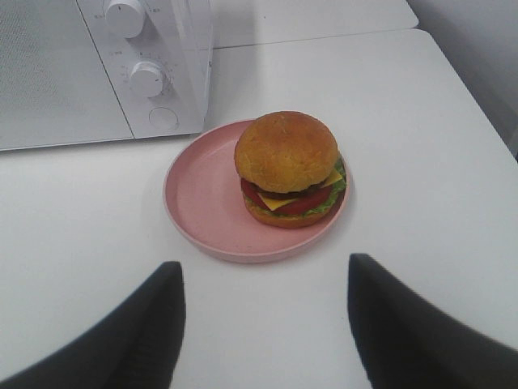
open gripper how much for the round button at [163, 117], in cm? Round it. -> 4 cm.
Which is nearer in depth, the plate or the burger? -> The burger.
